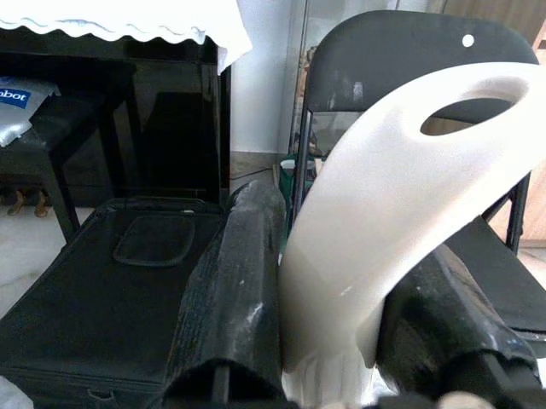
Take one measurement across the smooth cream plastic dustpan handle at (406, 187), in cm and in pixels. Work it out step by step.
Actual size ≈ 6.4 cm
Edge pixels: (283, 328), (516, 63)
Apparent size = √((516 - 283)² + (328 - 63)²) = 353 px
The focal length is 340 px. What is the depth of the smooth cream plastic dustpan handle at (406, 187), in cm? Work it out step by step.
Distance = focal length · actual size / apparent size = 340 · 6.4 / 353 = 6.2 cm
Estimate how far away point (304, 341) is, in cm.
6.4
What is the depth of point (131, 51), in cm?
62.8
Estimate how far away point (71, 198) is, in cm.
82.7
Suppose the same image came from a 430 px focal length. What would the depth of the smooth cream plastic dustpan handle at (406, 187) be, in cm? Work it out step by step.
Distance = focal length · actual size / apparent size = 430 · 6.4 / 353 = 7.8 cm
